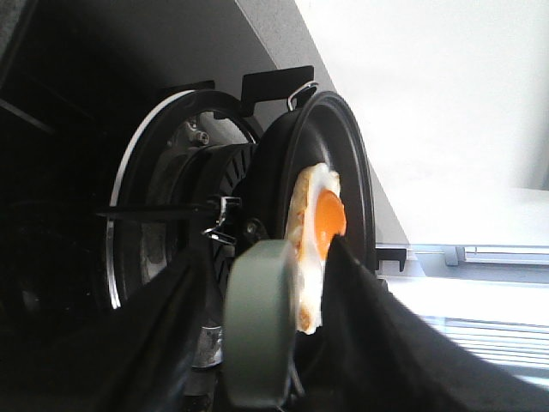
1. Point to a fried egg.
column 316, row 236
